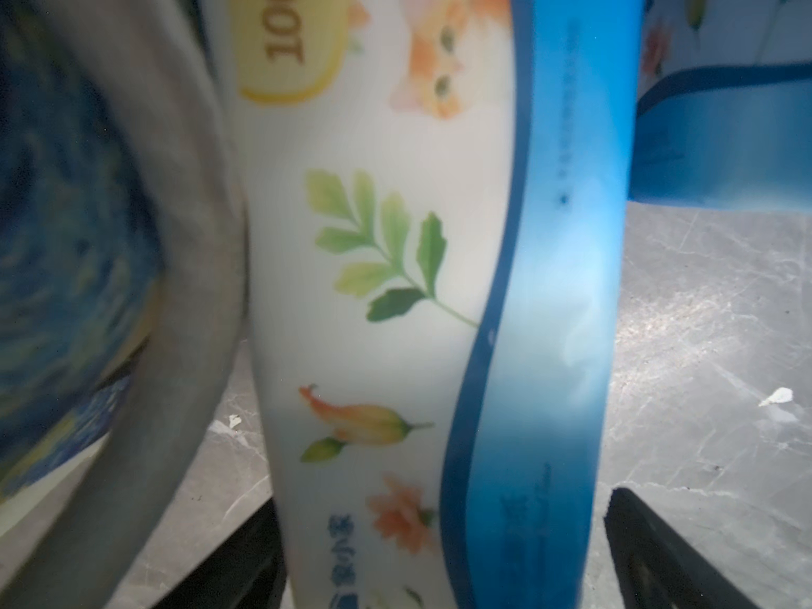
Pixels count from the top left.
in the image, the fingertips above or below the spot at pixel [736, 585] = above
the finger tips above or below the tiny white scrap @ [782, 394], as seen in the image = below
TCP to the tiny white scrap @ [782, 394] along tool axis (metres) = 0.056
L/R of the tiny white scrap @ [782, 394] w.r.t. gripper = right
